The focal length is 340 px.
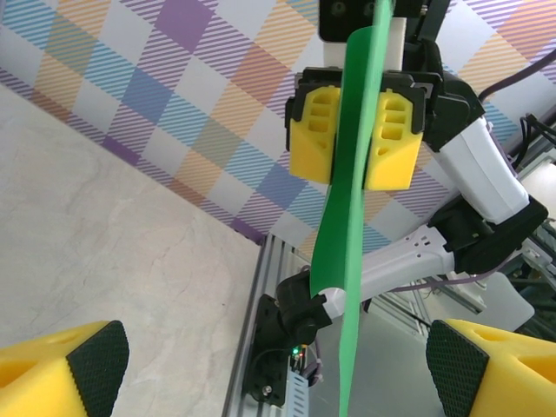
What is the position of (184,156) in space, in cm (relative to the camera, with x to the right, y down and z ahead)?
(-20.4, -12.2, 78.6)

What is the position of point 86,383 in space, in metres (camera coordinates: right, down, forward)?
(-0.042, 0.039, 0.076)

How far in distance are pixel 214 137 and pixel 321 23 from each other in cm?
57.7

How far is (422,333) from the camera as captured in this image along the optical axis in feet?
3.061

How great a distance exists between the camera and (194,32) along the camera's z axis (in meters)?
0.663

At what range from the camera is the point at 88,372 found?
7.6 centimetres

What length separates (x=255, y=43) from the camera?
66.1 centimetres

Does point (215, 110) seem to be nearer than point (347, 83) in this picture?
No

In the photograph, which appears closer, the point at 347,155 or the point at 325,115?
the point at 347,155

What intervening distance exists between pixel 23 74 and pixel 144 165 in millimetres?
314

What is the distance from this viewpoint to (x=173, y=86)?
71.4 centimetres

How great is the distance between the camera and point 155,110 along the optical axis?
0.742 m

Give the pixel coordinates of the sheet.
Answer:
(347,218)

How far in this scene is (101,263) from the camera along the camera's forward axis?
504mm

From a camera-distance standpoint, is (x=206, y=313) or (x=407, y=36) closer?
(x=407, y=36)

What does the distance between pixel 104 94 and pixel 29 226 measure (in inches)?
14.82

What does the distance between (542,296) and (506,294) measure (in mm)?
2376

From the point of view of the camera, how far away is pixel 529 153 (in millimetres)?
658
